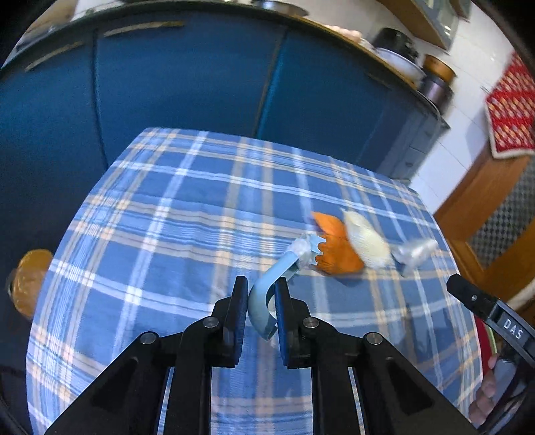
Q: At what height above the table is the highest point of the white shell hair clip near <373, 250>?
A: 5.8 cm
